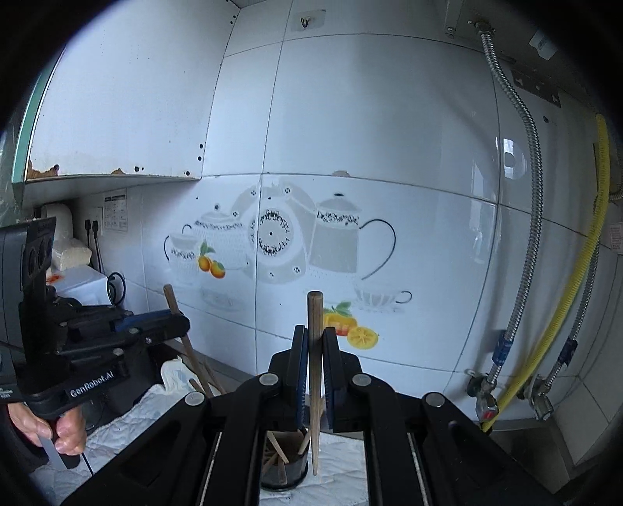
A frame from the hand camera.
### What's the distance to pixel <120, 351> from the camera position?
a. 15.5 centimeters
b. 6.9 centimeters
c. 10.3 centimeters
c

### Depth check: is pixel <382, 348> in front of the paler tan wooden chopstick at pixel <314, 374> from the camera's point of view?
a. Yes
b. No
b

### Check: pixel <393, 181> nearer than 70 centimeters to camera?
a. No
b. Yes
b

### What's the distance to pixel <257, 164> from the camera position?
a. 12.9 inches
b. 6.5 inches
a

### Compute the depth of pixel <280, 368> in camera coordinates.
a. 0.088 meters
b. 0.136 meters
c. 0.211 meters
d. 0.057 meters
a

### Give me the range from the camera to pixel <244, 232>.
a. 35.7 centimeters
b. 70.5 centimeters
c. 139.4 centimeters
a

